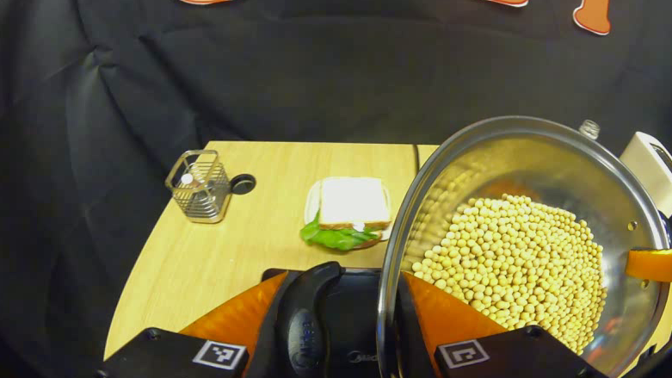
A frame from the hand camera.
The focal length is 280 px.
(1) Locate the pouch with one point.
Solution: The camera can't see the pouch from here.
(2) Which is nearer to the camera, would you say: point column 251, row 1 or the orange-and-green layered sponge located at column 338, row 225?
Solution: No orange-and-green layered sponge in view, so I can't say.
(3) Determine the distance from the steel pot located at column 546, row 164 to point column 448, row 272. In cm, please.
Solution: Close to 13.5 cm.
